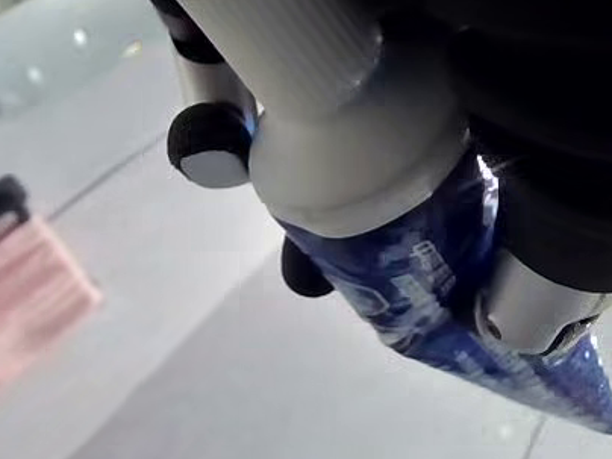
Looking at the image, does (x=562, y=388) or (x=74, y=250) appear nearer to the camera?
(x=562, y=388)

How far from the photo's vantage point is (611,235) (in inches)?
2.40

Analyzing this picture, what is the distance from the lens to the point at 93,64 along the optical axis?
713 mm

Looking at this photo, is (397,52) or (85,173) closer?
(397,52)

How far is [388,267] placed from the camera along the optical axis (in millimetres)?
89

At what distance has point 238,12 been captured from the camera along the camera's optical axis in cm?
6.4

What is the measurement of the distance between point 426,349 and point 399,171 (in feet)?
0.203

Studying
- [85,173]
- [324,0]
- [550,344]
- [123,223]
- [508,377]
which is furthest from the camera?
[123,223]

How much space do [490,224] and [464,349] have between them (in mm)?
46

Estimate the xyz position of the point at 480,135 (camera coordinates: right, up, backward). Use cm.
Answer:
(2.5, 1.4, -6.4)

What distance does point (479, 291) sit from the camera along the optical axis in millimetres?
97

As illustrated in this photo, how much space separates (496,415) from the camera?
1.366 m

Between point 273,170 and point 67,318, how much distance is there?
0.979 m

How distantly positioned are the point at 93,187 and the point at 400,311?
0.857 meters

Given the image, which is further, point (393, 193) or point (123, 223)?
point (123, 223)

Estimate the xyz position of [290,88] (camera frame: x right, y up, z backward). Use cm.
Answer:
(-0.2, 2.1, -7.0)

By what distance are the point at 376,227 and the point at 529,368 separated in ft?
0.251

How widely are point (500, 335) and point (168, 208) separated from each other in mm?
1051

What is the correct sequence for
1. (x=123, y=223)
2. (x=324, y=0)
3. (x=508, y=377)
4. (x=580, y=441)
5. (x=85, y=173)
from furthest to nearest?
(x=580, y=441) > (x=123, y=223) > (x=85, y=173) > (x=508, y=377) > (x=324, y=0)

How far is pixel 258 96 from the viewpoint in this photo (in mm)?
75

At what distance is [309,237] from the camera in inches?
3.48

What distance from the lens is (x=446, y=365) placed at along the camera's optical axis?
0.410ft

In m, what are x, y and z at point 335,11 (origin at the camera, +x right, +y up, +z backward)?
(0.004, 0.030, -0.064)
